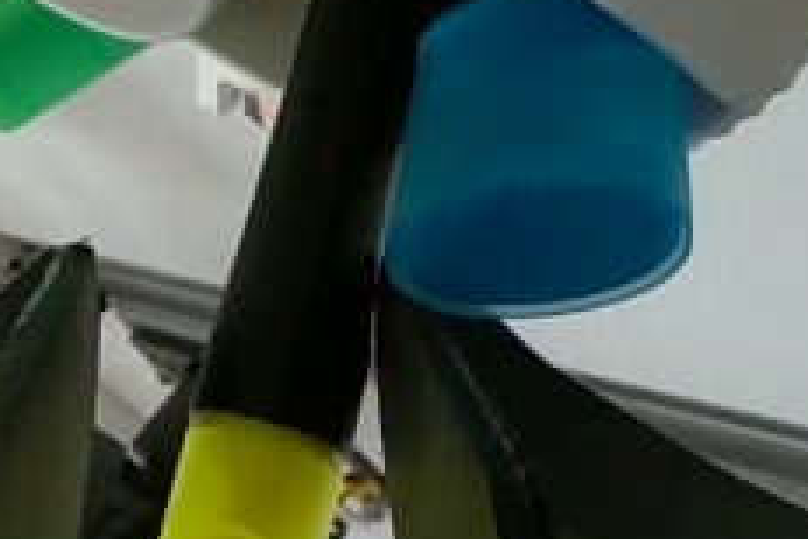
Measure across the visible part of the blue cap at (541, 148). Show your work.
Actual size ≈ 2.6 cm
Edge pixels: (404, 142), (687, 156)
Size in pixels = sqrt((687 - 404)^2 + (156 - 142)^2) = 283 px
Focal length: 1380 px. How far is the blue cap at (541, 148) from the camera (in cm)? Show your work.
Depth = focal length * actual size / size in pixels = 1380 * 2.6 / 283 = 12.7 cm
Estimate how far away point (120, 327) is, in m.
0.841
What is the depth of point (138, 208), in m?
0.647
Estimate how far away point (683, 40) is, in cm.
12.1
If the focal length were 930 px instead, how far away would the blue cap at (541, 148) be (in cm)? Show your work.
Depth = focal length * actual size / size in pixels = 930 * 2.6 / 283 = 8.5 cm
